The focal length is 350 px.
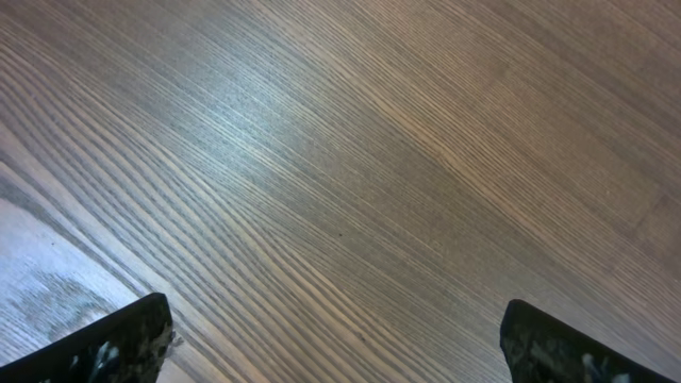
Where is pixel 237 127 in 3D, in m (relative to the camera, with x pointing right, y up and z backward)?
(-0.078, 0.049, -0.259)

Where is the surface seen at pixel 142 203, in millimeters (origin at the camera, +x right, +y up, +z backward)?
(-145, -8, -249)

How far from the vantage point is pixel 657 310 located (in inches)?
10.66

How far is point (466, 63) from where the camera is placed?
10.88 inches

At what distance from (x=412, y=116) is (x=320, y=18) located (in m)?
0.11

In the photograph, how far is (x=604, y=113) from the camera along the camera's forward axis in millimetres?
282

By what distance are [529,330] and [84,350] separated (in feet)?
0.31

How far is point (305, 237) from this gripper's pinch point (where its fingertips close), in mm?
163

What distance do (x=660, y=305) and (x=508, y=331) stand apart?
0.915ft

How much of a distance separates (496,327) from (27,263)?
1.128ft

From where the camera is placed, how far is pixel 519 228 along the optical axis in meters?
0.27

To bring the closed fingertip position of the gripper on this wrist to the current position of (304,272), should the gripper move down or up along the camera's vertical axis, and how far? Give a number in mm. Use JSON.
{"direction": "down", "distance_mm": 25}

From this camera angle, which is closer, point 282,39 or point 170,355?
point 170,355

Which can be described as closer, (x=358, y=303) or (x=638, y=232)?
(x=358, y=303)

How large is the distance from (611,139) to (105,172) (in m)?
0.40

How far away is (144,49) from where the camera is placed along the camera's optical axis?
0.848 ft

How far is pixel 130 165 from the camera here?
25.1 centimetres

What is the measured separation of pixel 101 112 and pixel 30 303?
0.14 metres

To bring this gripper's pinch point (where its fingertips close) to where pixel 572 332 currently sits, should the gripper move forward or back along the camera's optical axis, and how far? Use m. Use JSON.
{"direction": "back", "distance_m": 0.023}

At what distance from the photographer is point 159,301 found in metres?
0.09

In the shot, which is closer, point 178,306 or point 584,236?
point 178,306

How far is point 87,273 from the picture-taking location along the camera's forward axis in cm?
24.3

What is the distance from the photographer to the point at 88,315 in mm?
241

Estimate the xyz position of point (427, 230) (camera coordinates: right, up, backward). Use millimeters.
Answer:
(65, -29, -263)

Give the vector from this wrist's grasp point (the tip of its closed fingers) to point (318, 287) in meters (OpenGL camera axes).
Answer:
(-0.016, -0.036, -0.158)
